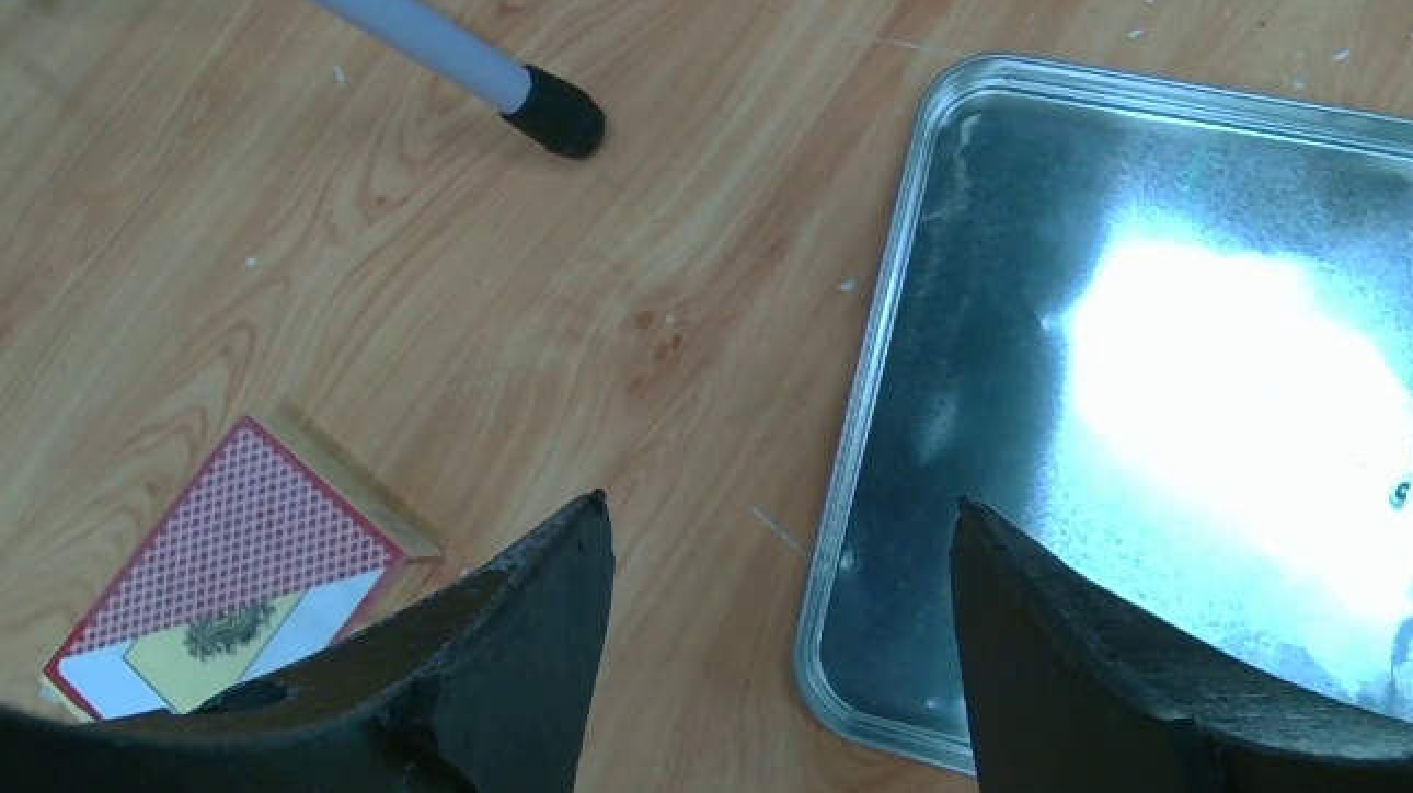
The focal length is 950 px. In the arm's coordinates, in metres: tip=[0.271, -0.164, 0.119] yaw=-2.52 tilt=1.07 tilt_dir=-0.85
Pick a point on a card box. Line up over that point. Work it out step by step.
Card box: pixel (226, 564)
Going straight down, the gripper lands at: (846, 542)
Gap right in the image ≈ -0.166 m
Gap up in the image ≈ -0.009 m
Image right, in the arm's axes = (cos(yaw), sin(yaw)) = (cos(-2.52), sin(-2.52)) = (-0.813, -0.582)
Image up, in the arm's axes = (-sin(yaw), cos(yaw)) = (0.582, -0.813)
Move = gap right × image right + gap up × image up = -0.166 × (-0.813, -0.582) + (-0.009) × (0.582, -0.813) = (0.130, 0.104) m
Goal = tip + move = (0.271, -0.164) + (0.130, 0.104) = (0.401, -0.060) m
Distance to move = √(0.130² + 0.104²) = 0.166 m
Lined up already (within 0.02 m)? 0.166 ≥ 0.02, so no
